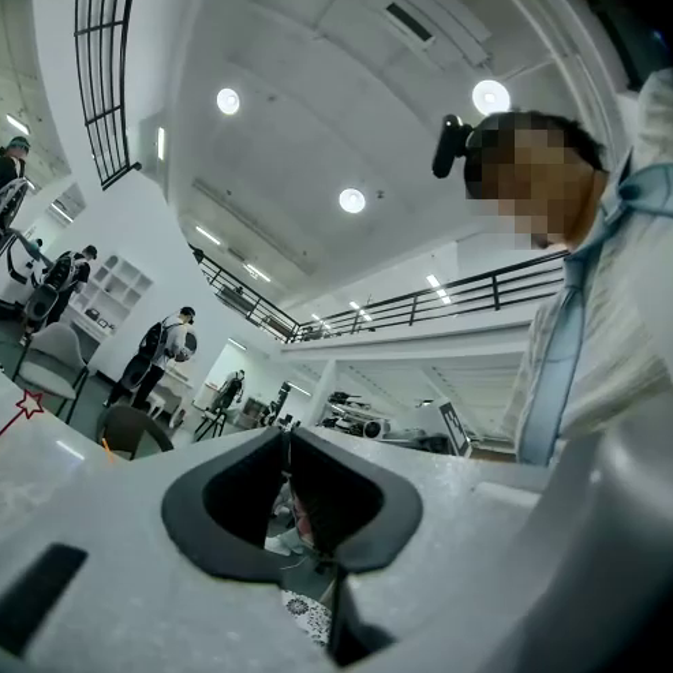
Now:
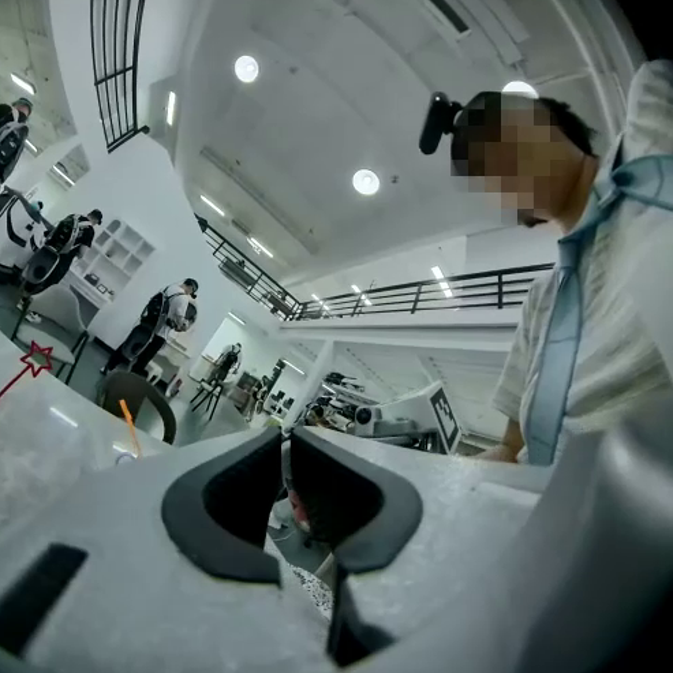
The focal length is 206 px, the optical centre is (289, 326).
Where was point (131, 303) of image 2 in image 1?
[131, 335]
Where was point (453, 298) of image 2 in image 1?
[451, 305]
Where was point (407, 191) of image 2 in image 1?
[394, 205]
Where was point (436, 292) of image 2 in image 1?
[433, 301]
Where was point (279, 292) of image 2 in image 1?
[278, 316]
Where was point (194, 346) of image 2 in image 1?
[196, 375]
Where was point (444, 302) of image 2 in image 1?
[442, 310]
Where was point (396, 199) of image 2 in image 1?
[384, 214]
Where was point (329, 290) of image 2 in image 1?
[328, 308]
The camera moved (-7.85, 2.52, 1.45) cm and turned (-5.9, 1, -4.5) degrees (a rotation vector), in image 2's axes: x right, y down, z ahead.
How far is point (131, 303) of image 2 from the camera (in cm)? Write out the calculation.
Same point in image 1: (131, 335)
Lens distortion: too large to triangulate
Estimated depth ≈ 293.3 cm
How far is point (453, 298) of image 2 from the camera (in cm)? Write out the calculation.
Same point in image 1: (451, 305)
Lens distortion: too large to triangulate
Estimated depth ≈ 268.0 cm
